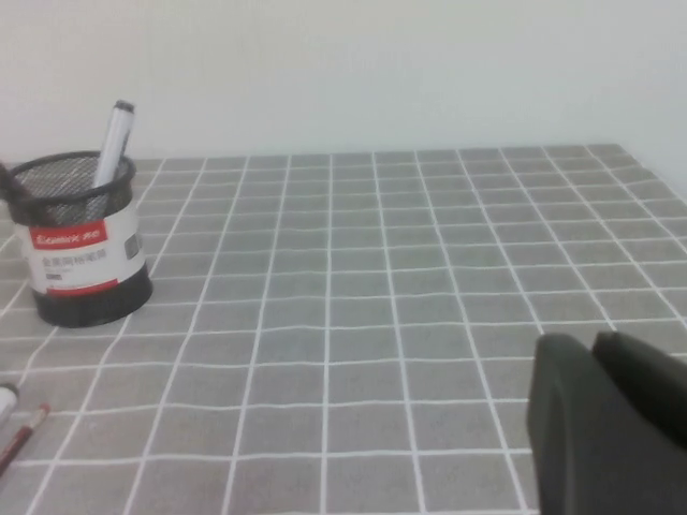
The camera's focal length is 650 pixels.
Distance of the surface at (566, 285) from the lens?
About 0.475m from the camera.
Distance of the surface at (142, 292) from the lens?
About 0.479m from the camera.
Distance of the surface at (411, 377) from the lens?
About 0.393m from the camera.
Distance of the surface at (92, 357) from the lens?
About 0.426m from the camera.
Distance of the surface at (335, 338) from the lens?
About 0.432m from the camera.
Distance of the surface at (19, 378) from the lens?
About 0.412m from the camera.
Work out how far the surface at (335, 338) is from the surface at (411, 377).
That's roughly 0.063m.
